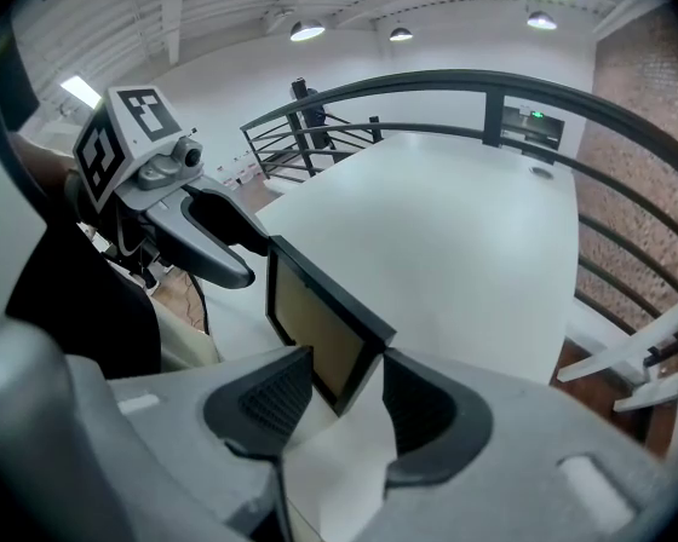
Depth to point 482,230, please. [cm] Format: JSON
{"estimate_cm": 22.1}
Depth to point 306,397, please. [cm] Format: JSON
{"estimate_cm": 10.0}
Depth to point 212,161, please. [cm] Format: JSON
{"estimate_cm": 272.0}
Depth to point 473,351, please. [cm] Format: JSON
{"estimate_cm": 14.6}
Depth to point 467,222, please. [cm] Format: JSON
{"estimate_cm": 23.9}
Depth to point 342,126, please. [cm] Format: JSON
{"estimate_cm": 89.3}
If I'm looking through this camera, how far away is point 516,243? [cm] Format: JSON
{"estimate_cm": 19.2}
